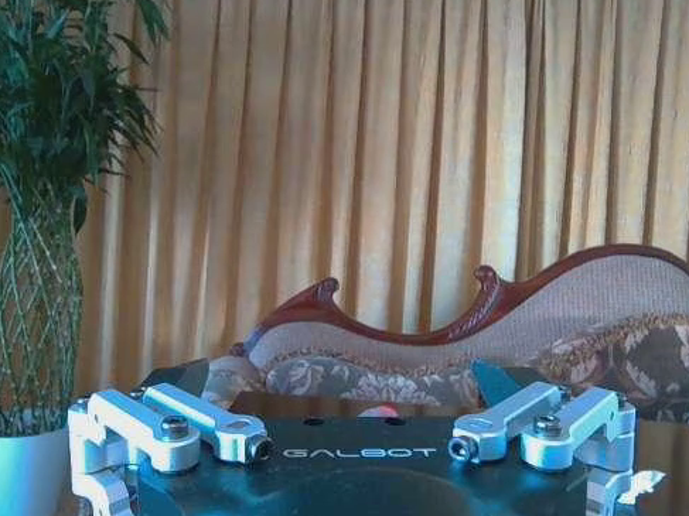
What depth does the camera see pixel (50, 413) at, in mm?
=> Maybe 1936 millimeters.
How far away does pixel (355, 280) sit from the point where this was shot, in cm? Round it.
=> The depth is 259 centimeters.
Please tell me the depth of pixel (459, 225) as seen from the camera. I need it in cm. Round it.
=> Somewhere near 256 centimeters.
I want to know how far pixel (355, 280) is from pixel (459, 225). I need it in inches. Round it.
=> Somewhere around 21 inches.
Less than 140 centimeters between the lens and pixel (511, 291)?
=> No.
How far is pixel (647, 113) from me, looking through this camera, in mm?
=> Depth: 2594 millimeters.
